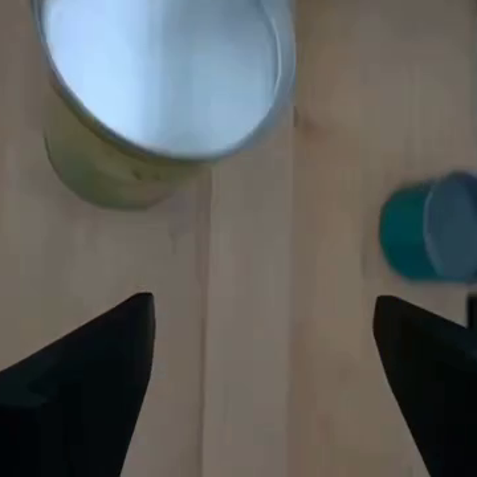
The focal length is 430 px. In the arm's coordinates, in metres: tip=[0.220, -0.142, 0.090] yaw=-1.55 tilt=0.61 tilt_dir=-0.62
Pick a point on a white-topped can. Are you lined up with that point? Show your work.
White-topped can: pixel (160, 86)
Going straight down, the gripper lands at: (174, 309)
Error right in the picture ~ -0.030 m
Error up in the picture ~ 0.059 m
Picture right, in the arm's axes = (cos(yaw), sin(yaw)) = (cos(-1.55), sin(-1.55)) = (0.021, -1.000)
Picture up, in the arm's axes = (-sin(yaw), cos(yaw)) = (1.000, 0.021)
Move = error right * picture right + error up * picture up = -0.030 * (0.021, -1.000) + 0.059 * (1.000, 0.021) = (0.058, 0.031) m
Target = tip + move = (0.220, -0.142) + (0.058, 0.031) = (0.278, -0.111) m
Distance to move = sqrt(0.058**2 + 0.031**2) = 0.066 m
Lined up (within 0.02 m)? 0.066 >= 0.02, so no
